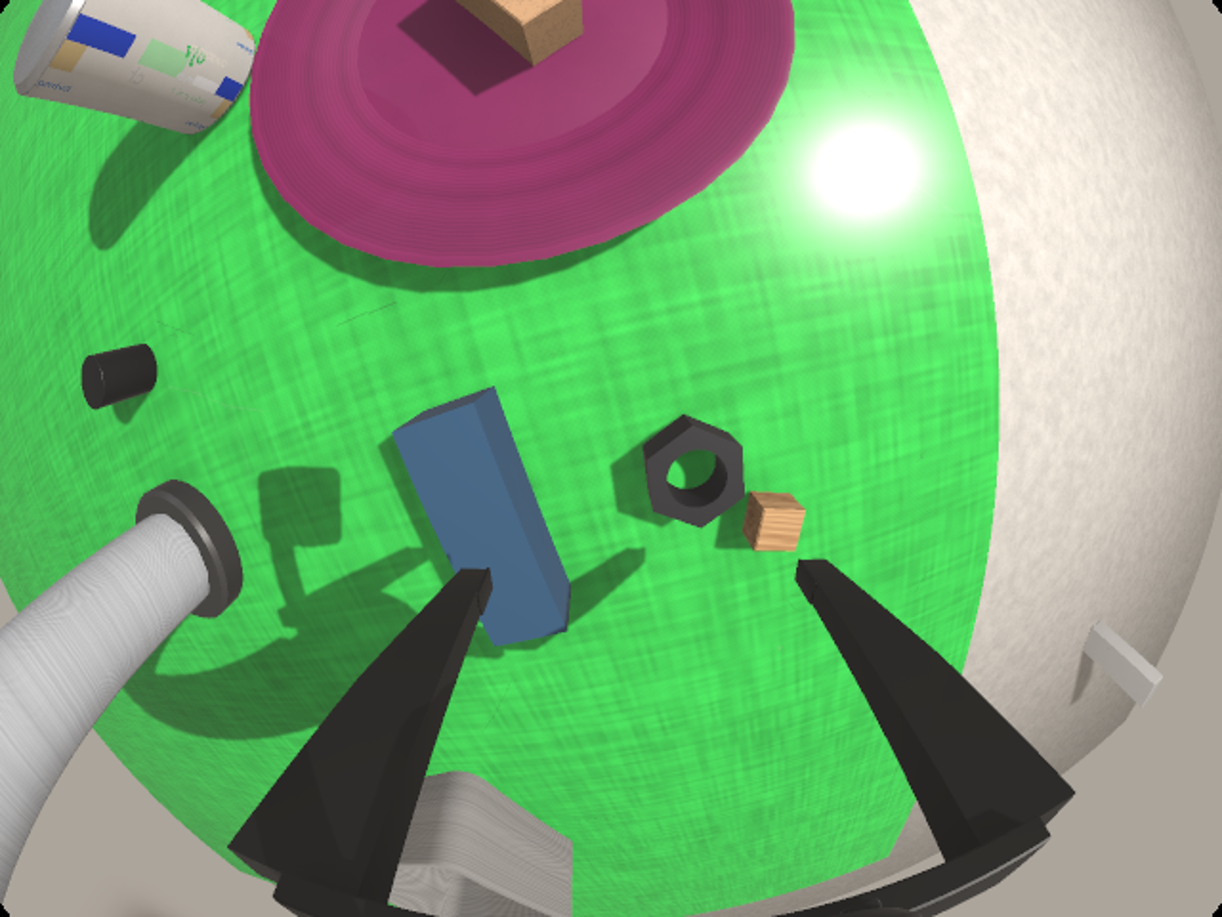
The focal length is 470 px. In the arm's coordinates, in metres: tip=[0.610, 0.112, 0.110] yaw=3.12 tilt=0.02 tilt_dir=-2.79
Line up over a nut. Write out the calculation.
Nut: at (703, 495)
Where the gripper would land: (631, 488)
Error right in the picture: about 0.030 m
Error up in the picture: about 0.000 m
Picture right, in the arm's axes = (cos(yaw), sin(yaw)) = (cos(3.12), sin(3.12)) = (-1.000, 0.022)
Picture up, in the arm's axes = (-sin(yaw), cos(yaw)) = (-0.022, -1.000)
Move = error right * picture right + error up * picture up = 0.030 * (-1.000, 0.022) + 0.000 * (-0.022, -1.000) = (-0.030, 0.001) m
Target = tip + move = (0.610, 0.112) + (-0.030, 0.001) = (0.580, 0.113) m
Distance to move = sqrt((-0.030)^2 + 0.001^2) = 0.030 m
Lined up before moving (within 0.02 m)? 0.030 >= 0.02, so no
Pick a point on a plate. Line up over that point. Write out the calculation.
Plate: at (501, 130)
Where the gripper would land: (631, 488)
Error right in the picture: about -0.050 m
Error up in the picture: about 0.155 m
Picture right, in the arm's axes = (cos(yaw), sin(yaw)) = (cos(3.12), sin(3.12)) = (-1.000, 0.022)
Picture up, in the arm's axes = (-sin(yaw), cos(yaw)) = (-0.022, -1.000)
Move = error right * picture right + error up * picture up = -0.050 * (-1.000, 0.022) + 0.155 * (-0.022, -1.000) = (0.047, -0.156) m
Target = tip + move = (0.610, 0.112) + (0.047, -0.156) = (0.657, -0.044) m
Distance to move = sqrt(0.047^2 + (-0.156)^2) = 0.163 m
Lined up before moving (within 0.02 m)? 0.163 >= 0.02, so no
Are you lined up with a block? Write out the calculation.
Block: at (487, 512)
Where the gripper would land: (631, 488)
Error right in the picture: about -0.056 m
Error up in the picture: about 0.006 m (as if seen from straight overhead; perspective puts the point's pixel below the landing spot)
Picture right, in the arm's axes = (cos(yaw), sin(yaw)) = (cos(3.12), sin(3.12)) = (-1.000, 0.022)
Picture up, in the arm's axes = (-sin(yaw), cos(yaw)) = (-0.022, -1.000)
Move = error right * picture right + error up * picture up = -0.056 * (-1.000, 0.022) + 0.006 * (-0.022, -1.000) = (0.056, -0.007) m
Target = tip + move = (0.610, 0.112) + (0.056, -0.007) = (0.666, 0.105) m
Distance to move = sqrt(0.056^2 + (-0.007)^2) = 0.056 m
Lined up (within 0.02 m)? 0.056 >= 0.02, so no
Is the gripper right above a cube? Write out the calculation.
Cube: at (774, 522)
Where the gripper would land: (631, 488)
Error right in the picture: about 0.059 m
Error up in the picture: about -0.010 m
Picture right, in the arm's axes = (cos(yaw), sin(yaw)) = (cos(3.12), sin(3.12)) = (-1.000, 0.022)
Picture up, in the arm's axes = (-sin(yaw), cos(yaw)) = (-0.022, -1.000)
Move = error right * picture right + error up * picture up = 0.059 * (-1.000, 0.022) + (-0.010) * (-0.022, -1.000) = (-0.059, 0.011) m
Target = tip + move = (0.610, 0.112) + (-0.059, 0.011) = (0.551, 0.123) m
Distance to move = sqrt((-0.059)^2 + 0.011^2) = 0.060 m
Lined up (within 0.02 m)? 0.060 >= 0.02, so no
